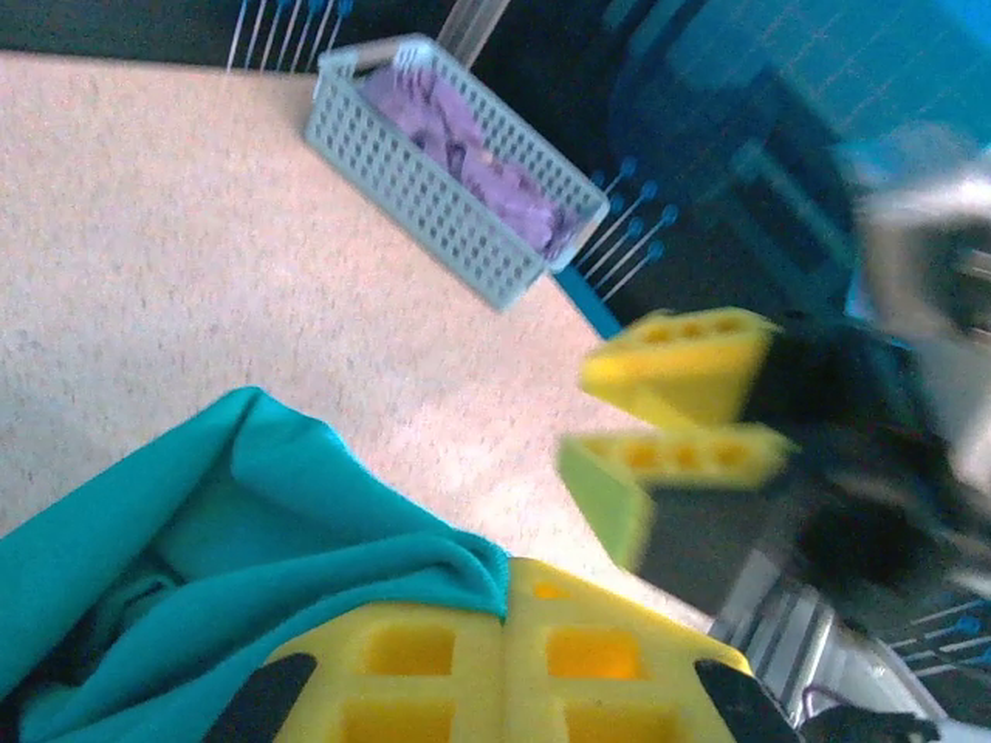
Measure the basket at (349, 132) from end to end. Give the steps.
Actual span ~ 29.6 cm
Endpoints: (326, 52), (564, 265)
Apparent span = sqrt((564 - 326)**2 + (265 - 52)**2) = 319 px
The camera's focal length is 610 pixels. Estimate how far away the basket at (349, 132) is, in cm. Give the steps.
Depth = focal length * actual span / apparent span = 610 * 29.6 / 319 = 56.6 cm
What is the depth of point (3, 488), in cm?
30.8
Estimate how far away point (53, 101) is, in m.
0.461
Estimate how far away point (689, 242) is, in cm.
66.2
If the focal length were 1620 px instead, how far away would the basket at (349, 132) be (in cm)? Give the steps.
Depth = focal length * actual span / apparent span = 1620 * 29.6 / 319 = 150.3 cm
